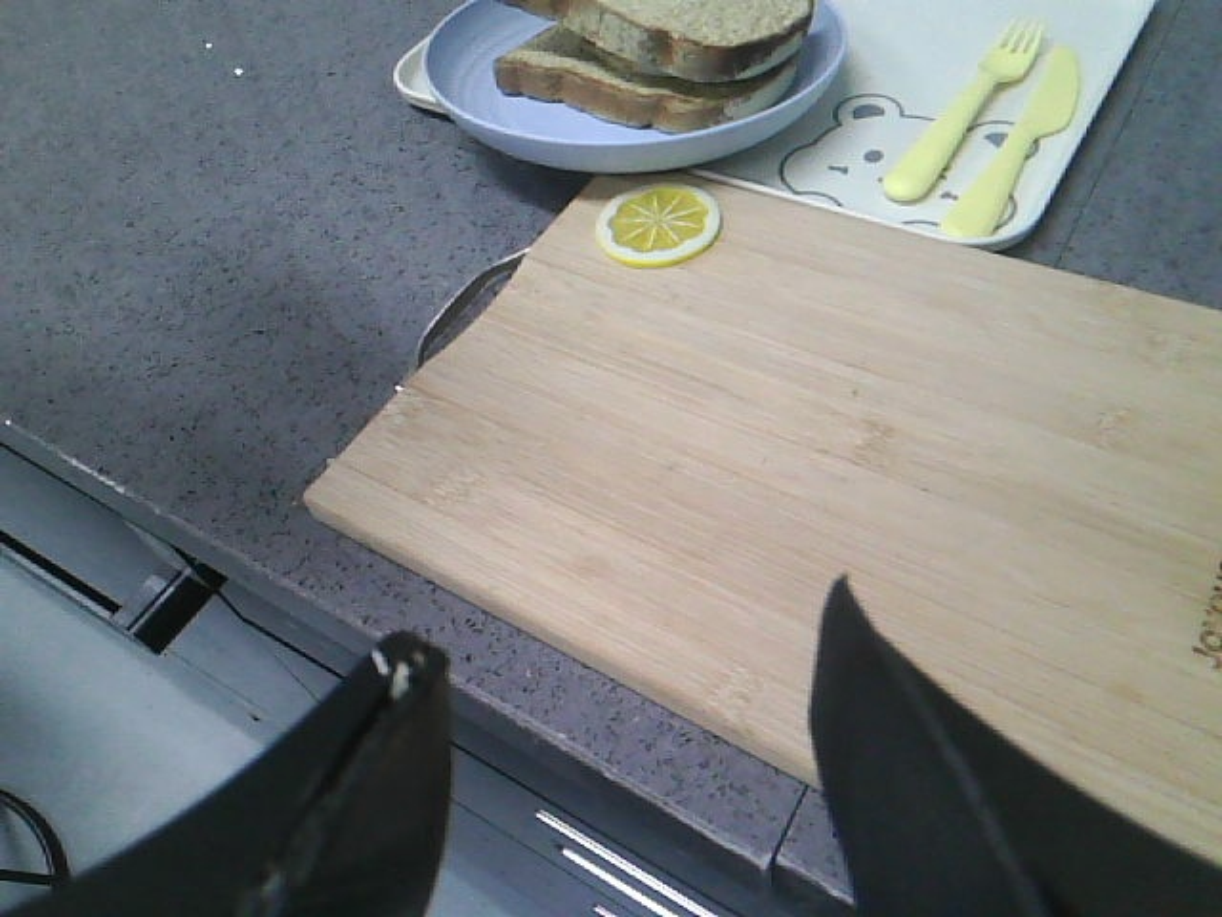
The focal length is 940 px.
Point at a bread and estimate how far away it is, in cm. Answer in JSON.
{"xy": [690, 39], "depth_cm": 44.2}
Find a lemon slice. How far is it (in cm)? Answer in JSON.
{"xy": [655, 224], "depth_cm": 43.9}
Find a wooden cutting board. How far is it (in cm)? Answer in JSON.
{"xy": [642, 463], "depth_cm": 35.9}
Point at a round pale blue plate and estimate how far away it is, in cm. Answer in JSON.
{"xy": [642, 148], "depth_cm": 43.2}
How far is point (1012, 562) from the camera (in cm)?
31.3
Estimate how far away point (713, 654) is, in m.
0.31
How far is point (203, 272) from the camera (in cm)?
49.3
